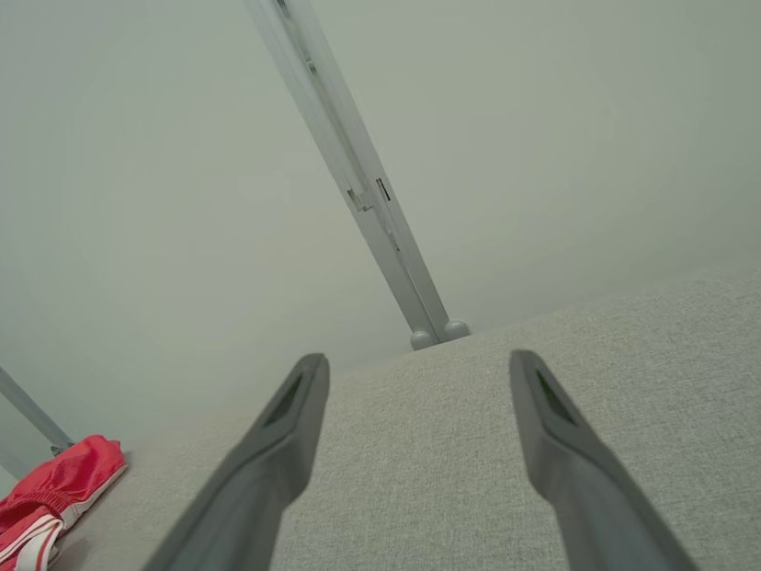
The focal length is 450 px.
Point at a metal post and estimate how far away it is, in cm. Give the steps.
Location: (357, 192)
Edge pixels: (335, 178), (378, 157)
Apparent span = √((378 - 335)² + (178 - 157)²) = 48 px
Physical span ≈ 7.3 cm
Distance = focal length · physical span / apparent span = 450 · 7.3 / 48 = 68.4 cm
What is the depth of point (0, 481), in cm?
83.2
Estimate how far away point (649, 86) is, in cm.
55.4
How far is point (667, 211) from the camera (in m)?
0.62
